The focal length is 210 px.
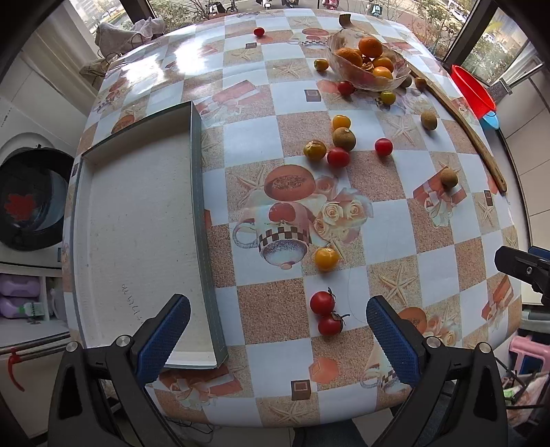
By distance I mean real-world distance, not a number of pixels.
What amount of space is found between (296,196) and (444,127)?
27.0 cm

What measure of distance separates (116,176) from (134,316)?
18.9 centimetres

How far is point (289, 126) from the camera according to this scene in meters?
0.225

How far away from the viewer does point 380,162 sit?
0.700 feet

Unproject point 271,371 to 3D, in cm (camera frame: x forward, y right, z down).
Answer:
(18.3, -0.6, 13.8)

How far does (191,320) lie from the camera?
0.636ft

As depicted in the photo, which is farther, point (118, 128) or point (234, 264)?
point (118, 128)

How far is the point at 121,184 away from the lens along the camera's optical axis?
0.729 ft

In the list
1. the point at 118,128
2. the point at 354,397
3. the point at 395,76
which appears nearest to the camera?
the point at 354,397

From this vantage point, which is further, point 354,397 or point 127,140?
point 127,140

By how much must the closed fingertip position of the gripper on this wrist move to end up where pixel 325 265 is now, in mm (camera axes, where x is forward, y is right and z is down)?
(56, 44, -8)

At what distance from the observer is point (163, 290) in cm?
19.8

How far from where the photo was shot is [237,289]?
20.0 centimetres

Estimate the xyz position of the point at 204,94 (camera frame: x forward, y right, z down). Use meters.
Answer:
(0.241, -0.104, -0.200)

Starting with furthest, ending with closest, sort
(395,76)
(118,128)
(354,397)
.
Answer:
(118,128) → (395,76) → (354,397)

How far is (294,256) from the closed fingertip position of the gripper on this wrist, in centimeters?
7.5

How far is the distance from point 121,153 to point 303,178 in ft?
0.857

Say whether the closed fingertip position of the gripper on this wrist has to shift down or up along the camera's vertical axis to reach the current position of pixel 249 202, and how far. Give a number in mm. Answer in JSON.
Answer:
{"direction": "up", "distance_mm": 68}

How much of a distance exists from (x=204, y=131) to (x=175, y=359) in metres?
0.262

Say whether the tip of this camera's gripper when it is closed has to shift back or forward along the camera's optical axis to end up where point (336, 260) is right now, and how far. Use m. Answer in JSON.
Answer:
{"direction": "forward", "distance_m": 0.057}

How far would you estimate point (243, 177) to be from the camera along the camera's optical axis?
0.217 metres

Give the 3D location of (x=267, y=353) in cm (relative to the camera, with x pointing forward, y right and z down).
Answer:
(18.8, -0.9, 11.8)

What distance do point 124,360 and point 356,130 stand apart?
284 mm

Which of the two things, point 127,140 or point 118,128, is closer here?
point 127,140

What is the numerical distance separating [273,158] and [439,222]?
0.210m

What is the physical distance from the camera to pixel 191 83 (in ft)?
0.811

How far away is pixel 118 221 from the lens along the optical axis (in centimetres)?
21.4
